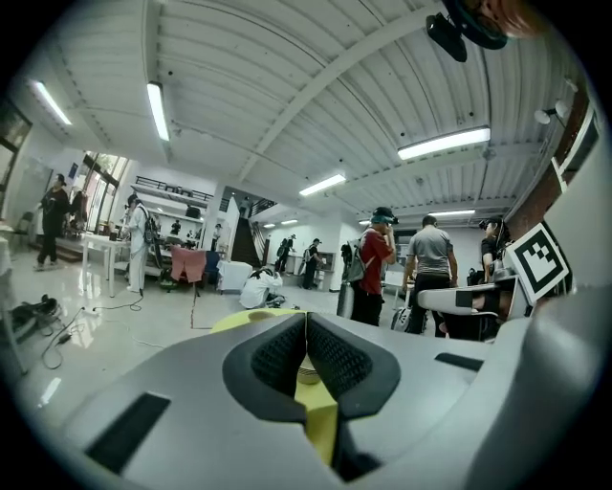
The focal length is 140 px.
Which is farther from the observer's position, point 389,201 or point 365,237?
point 389,201

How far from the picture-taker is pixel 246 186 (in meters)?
3.939

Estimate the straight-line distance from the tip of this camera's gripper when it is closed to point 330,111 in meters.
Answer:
2.437

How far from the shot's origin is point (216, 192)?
346.4cm

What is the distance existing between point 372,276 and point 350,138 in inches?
86.72

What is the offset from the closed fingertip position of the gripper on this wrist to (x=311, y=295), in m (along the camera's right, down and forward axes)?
(0.184, 1.447, 3.926)

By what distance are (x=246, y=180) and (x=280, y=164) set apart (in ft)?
4.798

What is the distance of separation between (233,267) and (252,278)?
2.696 feet

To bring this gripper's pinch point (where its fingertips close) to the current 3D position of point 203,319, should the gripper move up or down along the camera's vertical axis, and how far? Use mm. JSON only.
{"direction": "down", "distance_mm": 985}

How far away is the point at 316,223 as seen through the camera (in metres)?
5.694

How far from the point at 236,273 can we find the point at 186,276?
0.986 metres

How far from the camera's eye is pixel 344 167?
2.867 metres

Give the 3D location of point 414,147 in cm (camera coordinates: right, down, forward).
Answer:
(147.4, -128.0, 146.3)

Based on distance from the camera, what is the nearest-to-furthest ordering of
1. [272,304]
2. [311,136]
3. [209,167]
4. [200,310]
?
1. [200,310]
2. [311,136]
3. [272,304]
4. [209,167]

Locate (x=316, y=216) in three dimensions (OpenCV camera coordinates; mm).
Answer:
(460, -1063, 5754)

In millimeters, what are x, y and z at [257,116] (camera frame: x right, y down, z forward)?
(-722, -1962, 1762)

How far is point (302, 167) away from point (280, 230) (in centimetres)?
376.8

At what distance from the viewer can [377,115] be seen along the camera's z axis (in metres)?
1.499

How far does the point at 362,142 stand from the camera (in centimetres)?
206.6

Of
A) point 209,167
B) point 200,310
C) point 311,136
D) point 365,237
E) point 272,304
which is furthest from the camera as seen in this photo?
point 209,167

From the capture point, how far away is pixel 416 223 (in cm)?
493.8

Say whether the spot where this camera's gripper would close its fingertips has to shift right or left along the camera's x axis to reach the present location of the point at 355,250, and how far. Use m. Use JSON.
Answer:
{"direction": "right", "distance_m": 0.457}

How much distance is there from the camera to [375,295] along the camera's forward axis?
118.9cm

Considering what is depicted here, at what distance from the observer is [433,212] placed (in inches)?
139.14

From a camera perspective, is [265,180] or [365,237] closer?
[365,237]

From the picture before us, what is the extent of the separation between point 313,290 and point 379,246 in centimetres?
391.4

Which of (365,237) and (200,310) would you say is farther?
(200,310)
